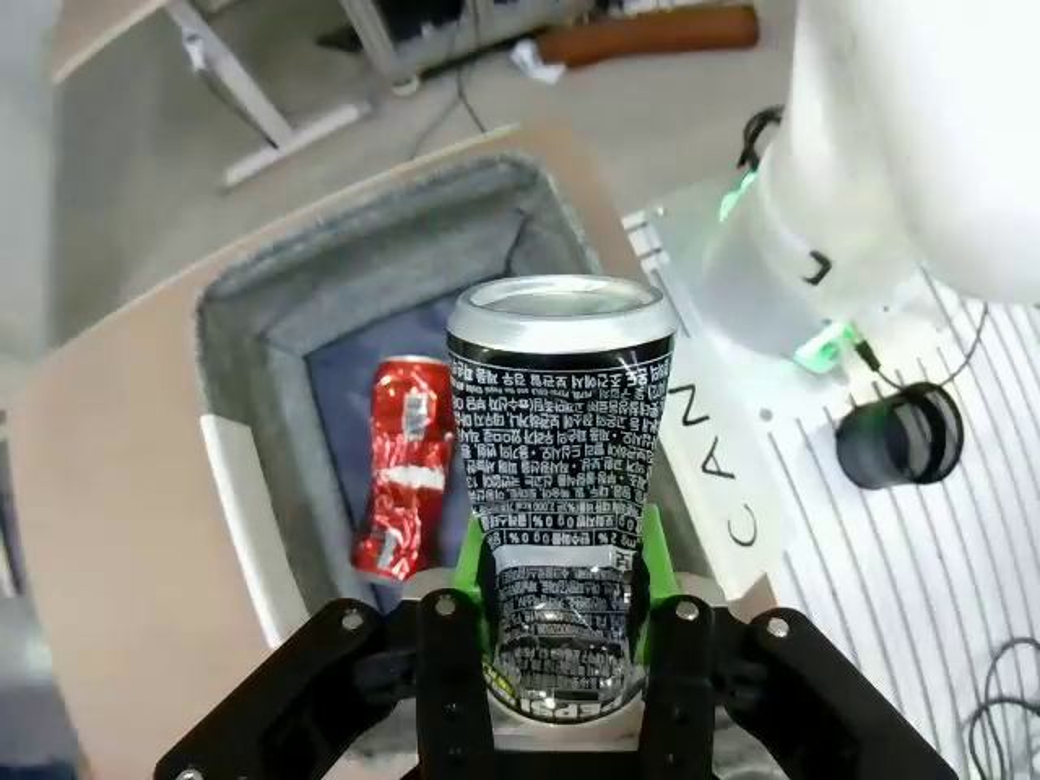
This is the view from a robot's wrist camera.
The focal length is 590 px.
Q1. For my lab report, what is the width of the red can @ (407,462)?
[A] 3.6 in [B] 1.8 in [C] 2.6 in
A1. B

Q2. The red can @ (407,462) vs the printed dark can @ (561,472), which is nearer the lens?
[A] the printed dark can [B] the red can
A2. A

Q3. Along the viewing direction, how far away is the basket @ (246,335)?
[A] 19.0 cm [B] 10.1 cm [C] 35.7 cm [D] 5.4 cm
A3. C

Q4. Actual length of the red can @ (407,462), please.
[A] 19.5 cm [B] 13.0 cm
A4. B

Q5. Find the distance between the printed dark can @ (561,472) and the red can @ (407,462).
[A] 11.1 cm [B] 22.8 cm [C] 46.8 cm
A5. B

